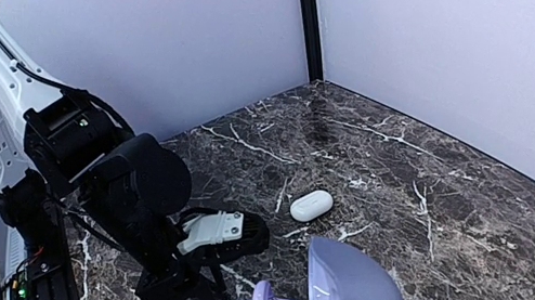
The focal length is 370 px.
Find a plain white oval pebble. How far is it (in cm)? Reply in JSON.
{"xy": [313, 205], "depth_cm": 53.4}
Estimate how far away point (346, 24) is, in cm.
81.0
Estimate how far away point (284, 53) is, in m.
0.930
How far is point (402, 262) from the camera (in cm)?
45.1
